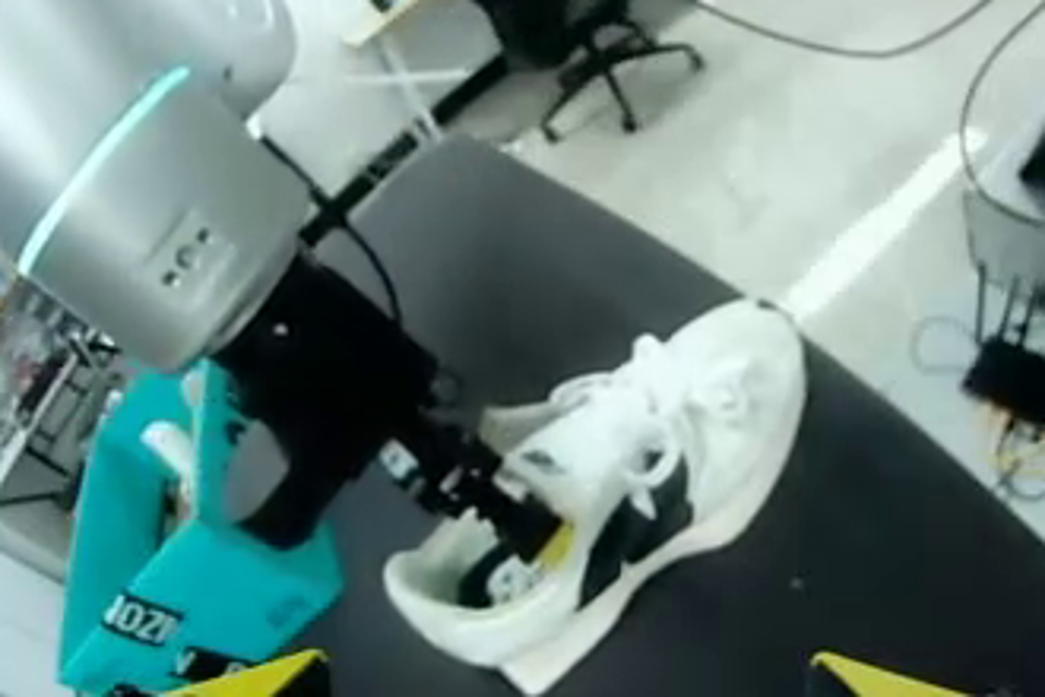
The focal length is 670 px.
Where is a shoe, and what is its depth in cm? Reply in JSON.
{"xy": [657, 457], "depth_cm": 36.6}
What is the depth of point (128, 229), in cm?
17.4
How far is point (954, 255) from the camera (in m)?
1.263
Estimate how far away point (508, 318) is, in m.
0.625
